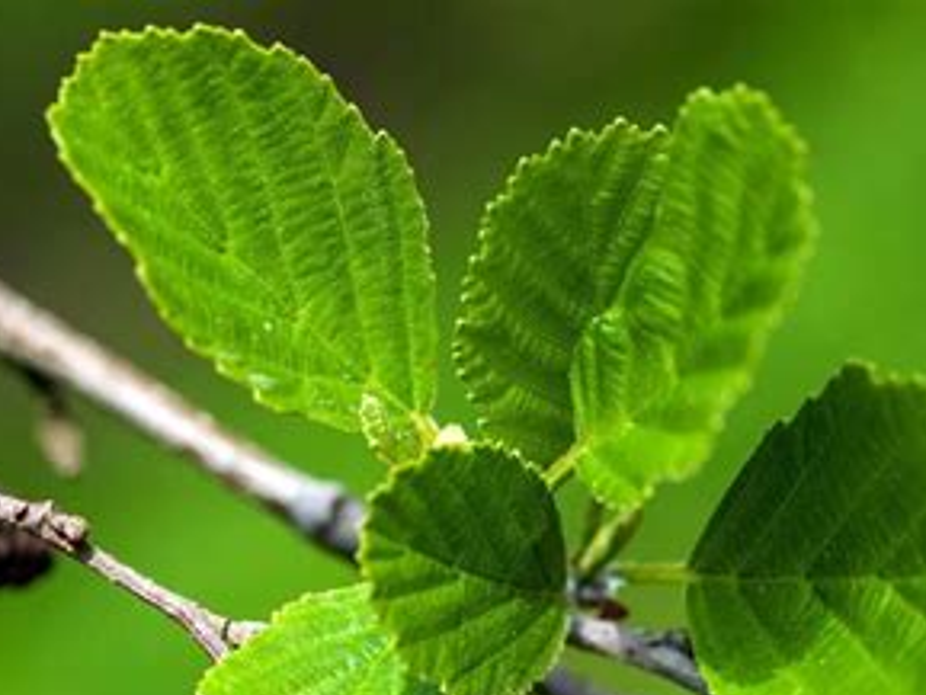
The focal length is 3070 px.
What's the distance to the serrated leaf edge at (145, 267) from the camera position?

0.225 metres

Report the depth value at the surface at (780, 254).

0.207 metres

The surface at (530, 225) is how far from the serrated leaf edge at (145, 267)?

0.028 metres

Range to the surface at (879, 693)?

0.210 metres

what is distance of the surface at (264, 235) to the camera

0.231 metres

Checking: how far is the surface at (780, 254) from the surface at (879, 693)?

0.031 metres

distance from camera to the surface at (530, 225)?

0.225 metres

